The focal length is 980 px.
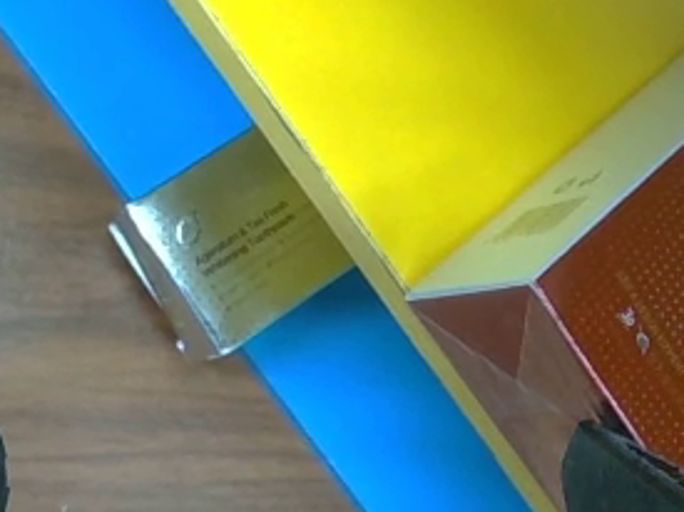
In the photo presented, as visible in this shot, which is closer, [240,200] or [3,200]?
[240,200]

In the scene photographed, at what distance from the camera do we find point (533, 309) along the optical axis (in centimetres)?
14.0

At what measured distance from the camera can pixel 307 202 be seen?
0.868 ft

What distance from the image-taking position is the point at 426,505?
314mm

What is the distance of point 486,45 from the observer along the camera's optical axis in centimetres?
18.3

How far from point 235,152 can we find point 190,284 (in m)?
0.037

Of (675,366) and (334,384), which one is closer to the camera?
(675,366)

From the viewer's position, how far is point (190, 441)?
29.9 cm

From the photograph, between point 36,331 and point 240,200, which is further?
point 36,331

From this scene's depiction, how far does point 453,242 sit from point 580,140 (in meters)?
0.033

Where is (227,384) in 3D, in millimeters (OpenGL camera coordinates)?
(-36, -41, -306)

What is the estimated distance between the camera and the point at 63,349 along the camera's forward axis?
0.945ft

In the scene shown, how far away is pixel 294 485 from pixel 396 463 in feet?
0.110

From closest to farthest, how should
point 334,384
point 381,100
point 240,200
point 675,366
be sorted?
point 675,366
point 381,100
point 240,200
point 334,384

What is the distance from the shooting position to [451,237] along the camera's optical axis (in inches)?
6.92

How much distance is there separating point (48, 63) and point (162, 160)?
0.141 feet

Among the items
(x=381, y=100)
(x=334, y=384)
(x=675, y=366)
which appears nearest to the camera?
(x=675, y=366)

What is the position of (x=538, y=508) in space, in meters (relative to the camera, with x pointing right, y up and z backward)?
(0.038, -0.049, -0.189)

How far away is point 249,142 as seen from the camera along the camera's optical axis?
261 millimetres

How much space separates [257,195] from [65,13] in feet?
0.281

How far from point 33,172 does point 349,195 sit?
153 millimetres

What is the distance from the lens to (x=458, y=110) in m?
0.179

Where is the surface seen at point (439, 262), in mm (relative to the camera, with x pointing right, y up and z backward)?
(17, -1, -174)
